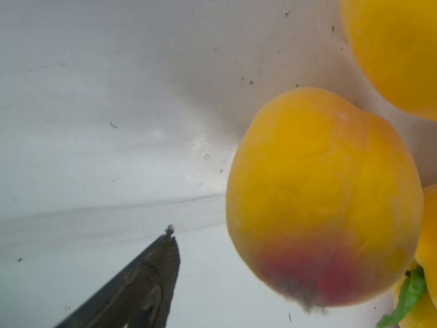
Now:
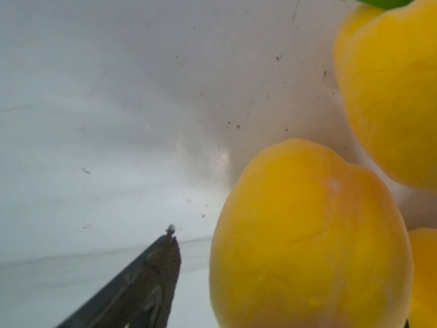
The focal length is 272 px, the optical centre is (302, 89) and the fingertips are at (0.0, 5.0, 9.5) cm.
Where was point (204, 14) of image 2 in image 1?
out of view
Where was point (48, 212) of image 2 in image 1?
[81, 165]
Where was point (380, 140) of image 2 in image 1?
[382, 57]
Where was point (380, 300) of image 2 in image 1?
[388, 213]
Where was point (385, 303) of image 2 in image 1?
[393, 219]
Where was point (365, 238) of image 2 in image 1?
[372, 160]
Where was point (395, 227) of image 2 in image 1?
[403, 155]
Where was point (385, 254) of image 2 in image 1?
[393, 173]
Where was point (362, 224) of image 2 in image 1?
[369, 149]
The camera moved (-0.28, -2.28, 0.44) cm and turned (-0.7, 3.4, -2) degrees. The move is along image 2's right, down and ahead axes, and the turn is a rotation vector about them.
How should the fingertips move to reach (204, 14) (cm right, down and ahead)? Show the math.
In image 1: out of view, so can't triangulate
Depth ≈ 11.5 cm
Right of the camera ≈ -4.2 cm
Down from the camera ≈ -3.0 cm
From the fingertips = (right, down, depth) − fingertips = (-4.2, -3.0, 11.5) − (0.0, 5.0, 9.5) = (-4.2, -8.0, 2.0) cm
Would closing now pinch that exact spot? no
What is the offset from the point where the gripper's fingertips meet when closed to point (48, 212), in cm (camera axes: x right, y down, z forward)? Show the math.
In image 1: (81, 165)
Lens distortion: small
With the camera's turn undone = (81, 165) rotated by (0.7, -3.4, 2) degrees = (51, 157)
Parallax in y = 157 − 212 = -55 px
Pixels from centre = 157 − 89 = 68 px
Depth = (focal length × move down − pixels from centre × move ahead) ÷ parallax = (272 × (-2.28) − 68 × 0.44) ÷ (-55) = (-620.16 − 29.92) ÷ (-55) = -650.08 ÷ (-55) = 11.8 cm
Right of the camera ≈ -11.1 cm
Down from the camera ≈ 5.0 cm
From the fingertips = (right, down, depth) − fingertips = (-11.1, 5.0, 11.8) − (0.0, 5.0, 9.5) = (-11.1, 0.0, 2.3) cm
Would closing now pinch that exact spot? no
